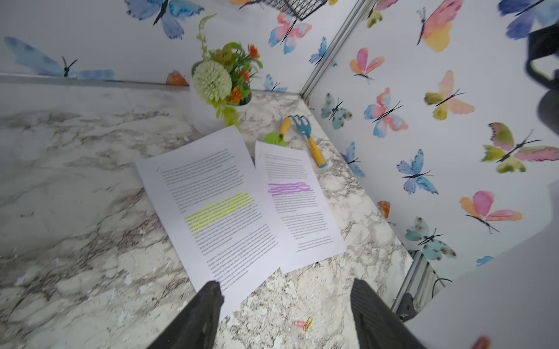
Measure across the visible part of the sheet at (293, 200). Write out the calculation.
Real size ≈ 29.9 cm
Edge pixels: (274, 145), (315, 262)
Apparent size = √((315 − 274)² + (262 − 145)²) = 124 px
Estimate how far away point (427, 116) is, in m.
0.609
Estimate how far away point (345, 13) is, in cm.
66.5
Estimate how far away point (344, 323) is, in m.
0.405
